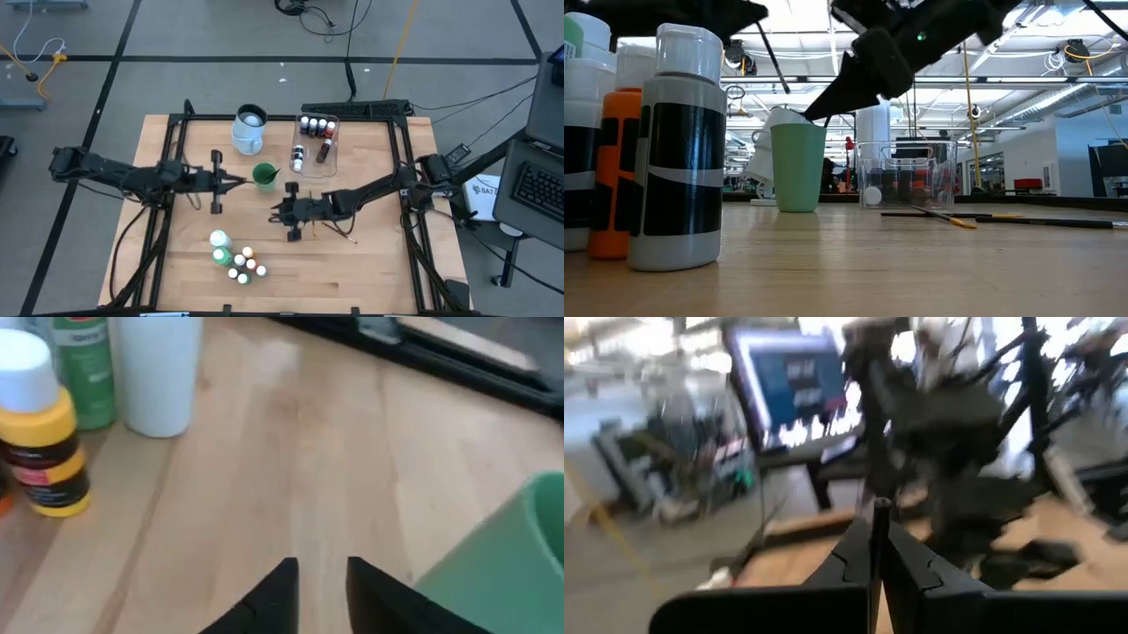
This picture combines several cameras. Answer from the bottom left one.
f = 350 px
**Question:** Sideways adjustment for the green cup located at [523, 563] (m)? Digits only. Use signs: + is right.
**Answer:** 0.083

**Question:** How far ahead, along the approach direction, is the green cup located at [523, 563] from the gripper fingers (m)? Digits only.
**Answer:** 0.026

